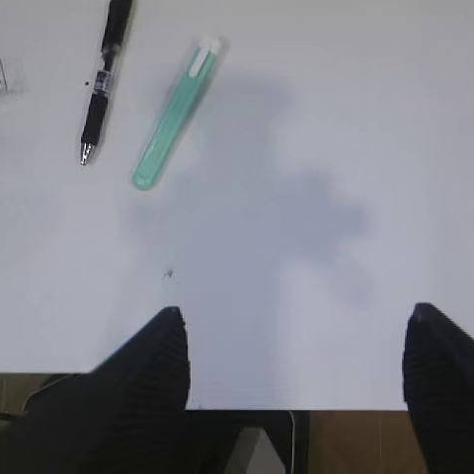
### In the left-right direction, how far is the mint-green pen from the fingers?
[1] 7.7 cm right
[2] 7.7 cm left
2

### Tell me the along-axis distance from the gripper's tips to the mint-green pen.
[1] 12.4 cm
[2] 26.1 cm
2

